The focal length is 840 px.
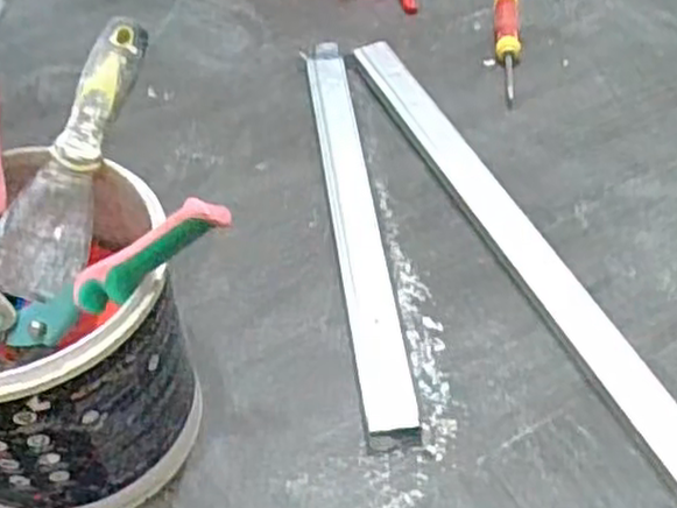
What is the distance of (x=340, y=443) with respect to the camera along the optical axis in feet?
2.03

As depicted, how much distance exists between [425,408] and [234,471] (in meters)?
0.15

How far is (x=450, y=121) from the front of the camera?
833 mm

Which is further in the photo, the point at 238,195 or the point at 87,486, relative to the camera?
the point at 238,195

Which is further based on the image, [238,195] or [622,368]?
[238,195]

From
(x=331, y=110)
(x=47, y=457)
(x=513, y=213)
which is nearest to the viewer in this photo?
(x=47, y=457)

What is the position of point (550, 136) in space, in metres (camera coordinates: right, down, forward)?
(0.214, -0.118, 0.838)

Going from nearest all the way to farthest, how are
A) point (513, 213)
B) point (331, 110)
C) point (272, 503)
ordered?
point (272, 503), point (513, 213), point (331, 110)

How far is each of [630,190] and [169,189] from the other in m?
0.44

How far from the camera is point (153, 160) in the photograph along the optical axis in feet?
2.65

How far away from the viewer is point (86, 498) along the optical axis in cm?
55.2

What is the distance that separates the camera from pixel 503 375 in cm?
65.8

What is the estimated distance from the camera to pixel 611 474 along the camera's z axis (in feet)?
1.97

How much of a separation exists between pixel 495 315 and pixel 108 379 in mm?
340

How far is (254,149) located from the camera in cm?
83.2

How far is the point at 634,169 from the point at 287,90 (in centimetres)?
36.8

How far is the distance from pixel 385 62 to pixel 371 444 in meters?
0.43

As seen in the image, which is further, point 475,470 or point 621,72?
point 621,72

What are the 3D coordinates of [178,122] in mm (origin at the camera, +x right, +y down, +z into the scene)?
(-162, -133, 854)

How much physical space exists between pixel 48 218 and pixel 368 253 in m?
0.28

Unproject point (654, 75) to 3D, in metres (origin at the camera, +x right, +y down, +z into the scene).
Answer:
(0.347, -0.196, 0.910)

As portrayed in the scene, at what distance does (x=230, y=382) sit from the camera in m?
0.65

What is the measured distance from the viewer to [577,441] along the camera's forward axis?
621 mm
